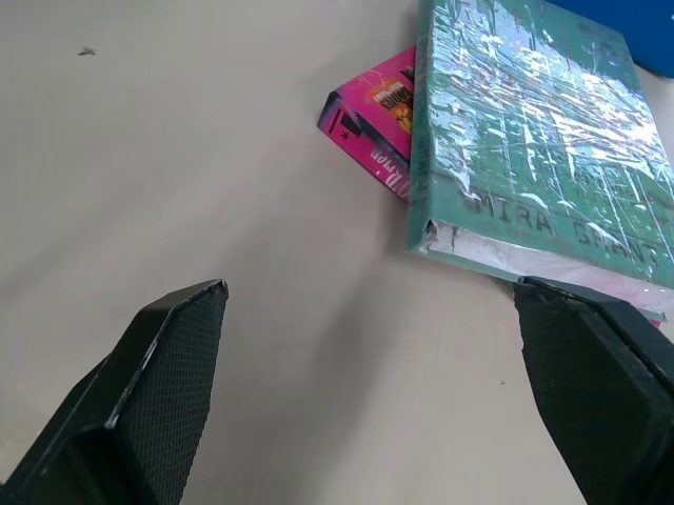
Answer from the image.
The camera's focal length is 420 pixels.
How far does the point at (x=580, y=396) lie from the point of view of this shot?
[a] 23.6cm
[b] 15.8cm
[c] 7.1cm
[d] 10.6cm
c
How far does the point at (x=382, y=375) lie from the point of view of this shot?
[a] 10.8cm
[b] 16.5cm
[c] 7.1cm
b
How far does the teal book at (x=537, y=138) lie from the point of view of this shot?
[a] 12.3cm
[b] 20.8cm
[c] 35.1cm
b
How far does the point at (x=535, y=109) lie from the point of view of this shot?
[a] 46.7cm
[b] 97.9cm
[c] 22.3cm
c
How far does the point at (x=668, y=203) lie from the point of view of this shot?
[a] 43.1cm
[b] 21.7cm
b
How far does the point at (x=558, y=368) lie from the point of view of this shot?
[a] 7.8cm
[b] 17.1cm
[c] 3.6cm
a
